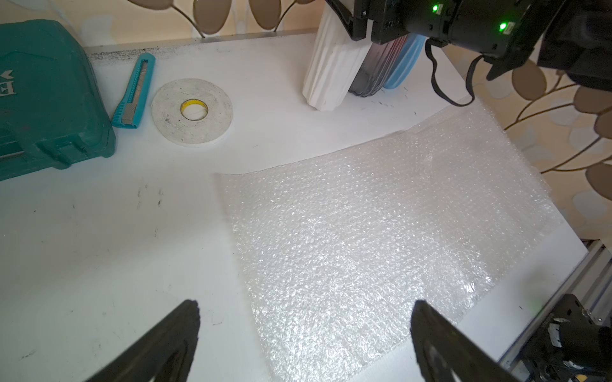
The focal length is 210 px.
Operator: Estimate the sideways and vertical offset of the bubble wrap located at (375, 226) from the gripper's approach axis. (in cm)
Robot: 12.1 cm right; 13.2 cm down.
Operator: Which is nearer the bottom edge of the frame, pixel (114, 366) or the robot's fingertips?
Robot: Pixel (114, 366).
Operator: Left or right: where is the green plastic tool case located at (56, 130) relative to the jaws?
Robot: Left.
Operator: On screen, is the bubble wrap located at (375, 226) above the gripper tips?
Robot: Yes.
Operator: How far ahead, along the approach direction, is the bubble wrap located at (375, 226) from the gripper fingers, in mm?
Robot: 241 mm.
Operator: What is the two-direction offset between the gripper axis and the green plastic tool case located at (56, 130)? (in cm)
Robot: 29.1 cm left; 3.3 cm up.
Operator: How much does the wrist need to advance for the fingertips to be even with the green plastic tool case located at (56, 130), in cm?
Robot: 18.9 cm.
